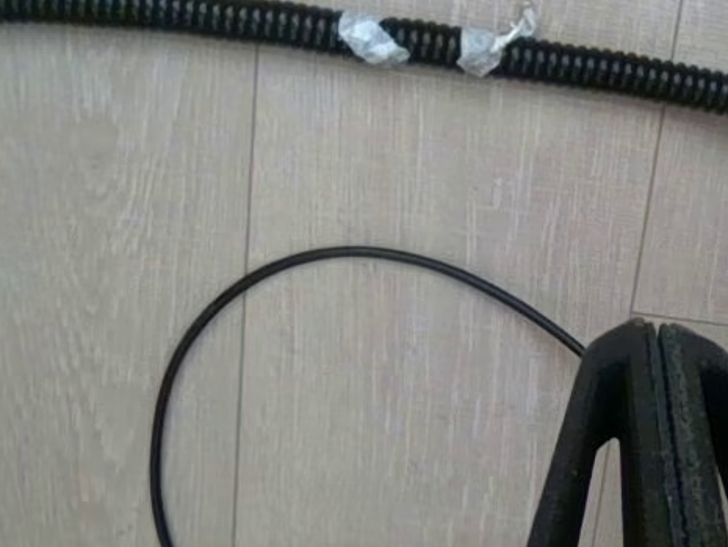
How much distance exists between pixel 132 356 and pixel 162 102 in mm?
144

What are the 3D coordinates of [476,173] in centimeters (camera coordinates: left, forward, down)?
(-6.2, 55.1, -5.3)

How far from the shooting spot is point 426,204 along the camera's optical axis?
56.0 centimetres

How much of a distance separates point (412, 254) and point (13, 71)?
22.6cm

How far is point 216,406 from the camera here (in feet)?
2.007

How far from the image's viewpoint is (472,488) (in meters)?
0.591

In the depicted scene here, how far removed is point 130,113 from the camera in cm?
58.2

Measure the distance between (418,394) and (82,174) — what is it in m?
0.215

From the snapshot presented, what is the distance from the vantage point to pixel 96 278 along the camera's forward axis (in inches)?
23.94

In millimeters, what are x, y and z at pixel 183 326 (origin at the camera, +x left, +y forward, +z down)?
(98, 605, 32)

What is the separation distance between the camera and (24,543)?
2.159ft

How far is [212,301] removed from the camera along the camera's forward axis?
596mm

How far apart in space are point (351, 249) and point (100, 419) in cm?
18.5

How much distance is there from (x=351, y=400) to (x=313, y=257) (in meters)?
0.085

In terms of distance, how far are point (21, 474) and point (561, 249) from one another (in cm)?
35.1

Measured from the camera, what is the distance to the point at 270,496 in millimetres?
618

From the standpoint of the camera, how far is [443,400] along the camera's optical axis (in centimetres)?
58.3

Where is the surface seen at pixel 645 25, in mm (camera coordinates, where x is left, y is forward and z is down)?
(-143, 514, -125)
